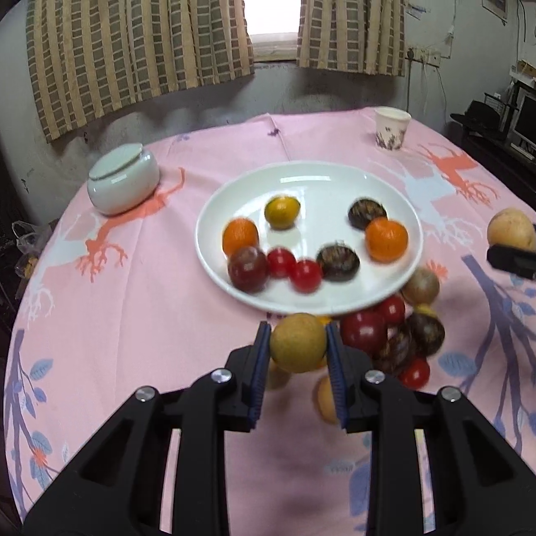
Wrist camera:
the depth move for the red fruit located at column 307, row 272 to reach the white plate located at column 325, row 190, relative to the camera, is farther
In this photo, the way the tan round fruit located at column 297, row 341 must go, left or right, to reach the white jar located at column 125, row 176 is left.
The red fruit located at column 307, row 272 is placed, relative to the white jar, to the right in this shot.
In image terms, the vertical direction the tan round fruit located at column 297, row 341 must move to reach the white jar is up.
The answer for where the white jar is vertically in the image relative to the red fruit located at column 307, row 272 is up.
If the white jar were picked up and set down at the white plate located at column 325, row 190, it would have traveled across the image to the right.
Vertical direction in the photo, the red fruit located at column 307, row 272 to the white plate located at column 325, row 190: up.
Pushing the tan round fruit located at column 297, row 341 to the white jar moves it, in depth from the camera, farther
